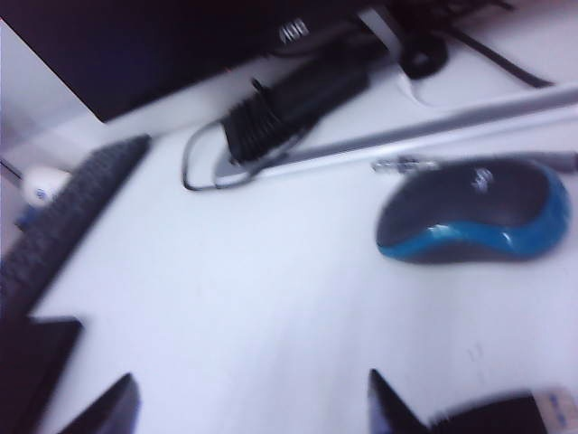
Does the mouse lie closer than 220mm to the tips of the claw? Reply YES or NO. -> YES
